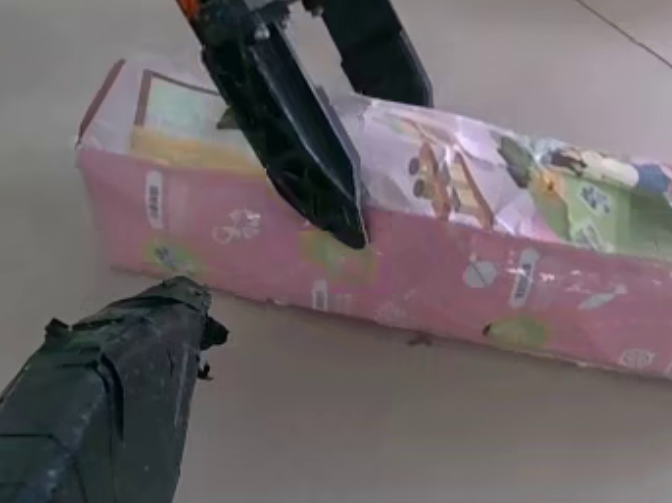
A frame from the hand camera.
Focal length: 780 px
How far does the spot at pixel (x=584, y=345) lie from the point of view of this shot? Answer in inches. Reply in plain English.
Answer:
The spot at pixel (x=584, y=345) sits about 9.9 in away.
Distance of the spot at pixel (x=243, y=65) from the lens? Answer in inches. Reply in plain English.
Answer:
The spot at pixel (x=243, y=65) sits about 8.2 in away.
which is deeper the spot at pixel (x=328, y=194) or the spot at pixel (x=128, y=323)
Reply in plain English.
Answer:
It's the spot at pixel (x=328, y=194).
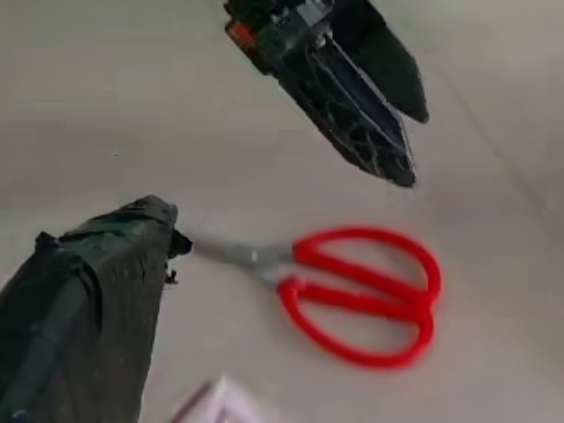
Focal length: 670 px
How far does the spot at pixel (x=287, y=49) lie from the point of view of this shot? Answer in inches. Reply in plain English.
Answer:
The spot at pixel (x=287, y=49) sits about 10.7 in away.
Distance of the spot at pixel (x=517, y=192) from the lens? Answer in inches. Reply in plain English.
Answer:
The spot at pixel (x=517, y=192) sits about 15.8 in away.
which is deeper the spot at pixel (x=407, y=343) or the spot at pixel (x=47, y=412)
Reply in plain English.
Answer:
It's the spot at pixel (x=407, y=343).
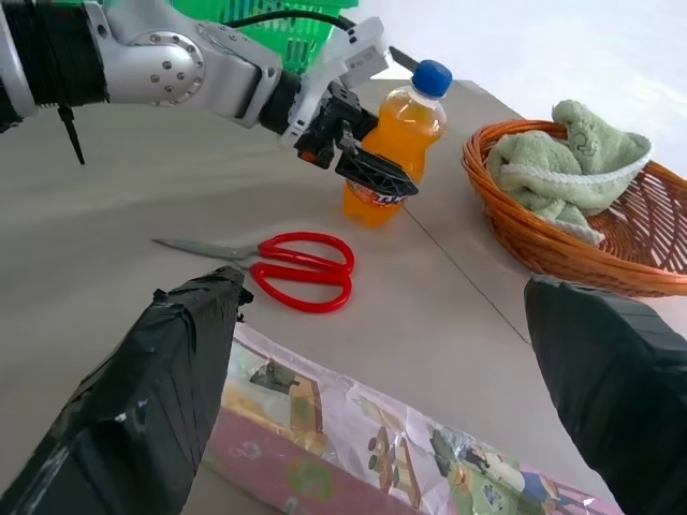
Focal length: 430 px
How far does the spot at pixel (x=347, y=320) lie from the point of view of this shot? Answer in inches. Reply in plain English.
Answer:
The spot at pixel (x=347, y=320) sits about 12.0 in away.
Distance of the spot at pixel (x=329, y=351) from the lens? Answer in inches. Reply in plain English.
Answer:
The spot at pixel (x=329, y=351) sits about 11.1 in away.
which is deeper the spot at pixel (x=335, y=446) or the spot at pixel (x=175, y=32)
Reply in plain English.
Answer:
It's the spot at pixel (x=175, y=32).
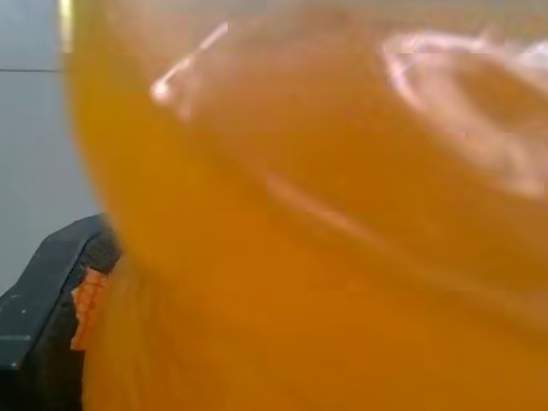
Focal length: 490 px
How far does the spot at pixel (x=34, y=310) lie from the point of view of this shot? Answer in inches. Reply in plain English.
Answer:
The spot at pixel (x=34, y=310) sits about 2.4 in away.
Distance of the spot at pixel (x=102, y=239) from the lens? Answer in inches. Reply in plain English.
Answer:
The spot at pixel (x=102, y=239) sits about 2.9 in away.
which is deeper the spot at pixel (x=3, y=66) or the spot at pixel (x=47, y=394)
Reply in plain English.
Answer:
It's the spot at pixel (x=3, y=66).
